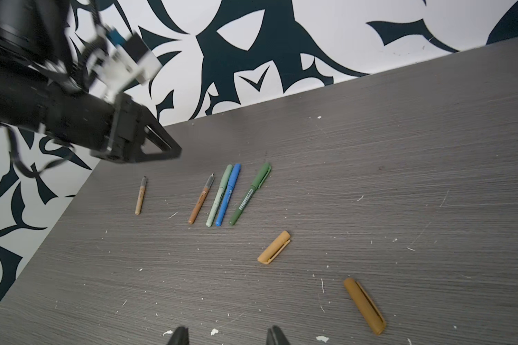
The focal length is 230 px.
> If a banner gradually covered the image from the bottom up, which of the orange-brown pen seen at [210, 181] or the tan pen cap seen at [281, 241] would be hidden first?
the tan pen cap
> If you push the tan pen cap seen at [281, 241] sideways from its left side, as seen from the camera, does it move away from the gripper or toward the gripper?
away from the gripper
